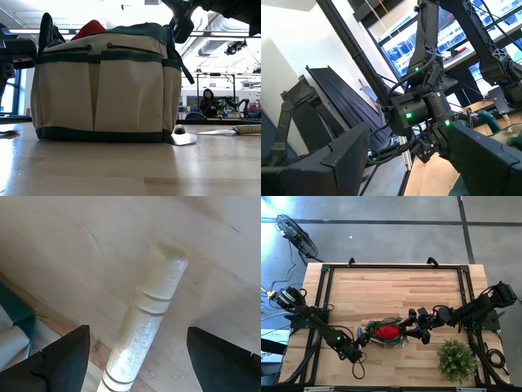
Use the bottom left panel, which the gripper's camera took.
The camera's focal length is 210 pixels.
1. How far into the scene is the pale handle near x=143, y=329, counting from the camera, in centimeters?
About 9.6 cm
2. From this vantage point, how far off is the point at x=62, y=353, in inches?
About 2.9 in
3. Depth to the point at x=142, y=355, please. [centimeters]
About 10.3 cm
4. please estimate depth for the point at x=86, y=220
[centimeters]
About 12.0 cm
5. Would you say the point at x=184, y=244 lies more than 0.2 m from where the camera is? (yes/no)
No
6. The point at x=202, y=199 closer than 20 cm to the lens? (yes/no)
Yes
